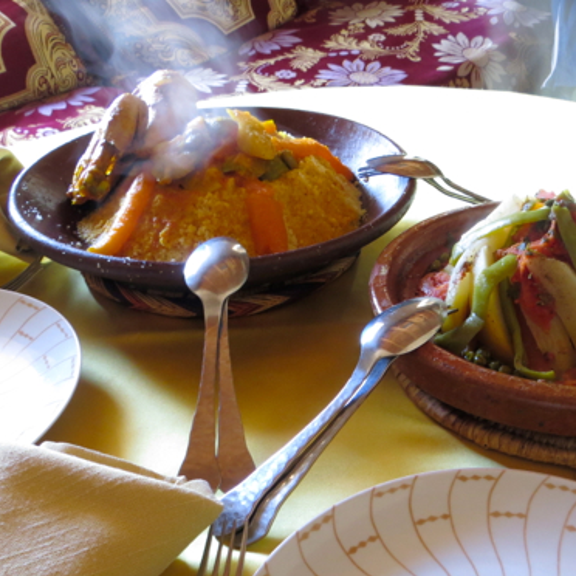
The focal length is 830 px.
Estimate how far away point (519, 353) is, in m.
0.51
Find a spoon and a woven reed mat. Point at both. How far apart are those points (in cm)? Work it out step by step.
Spoon: at (330, 421), depth ≈ 48.0 cm
Woven reed mat: at (558, 445), depth ≈ 48.8 cm
Difference across the image ≈ 13.5 cm
Depth difference = 48.8 - 48.0 = 0.8 cm
Straight-line distance = √(difference across the image² + depth difference²) = √(13.5² + 0.8²) = 13.5 cm
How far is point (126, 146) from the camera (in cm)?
64.6
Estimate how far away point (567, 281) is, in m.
0.52
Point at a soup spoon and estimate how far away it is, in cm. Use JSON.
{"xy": [217, 380], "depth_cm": 53.0}
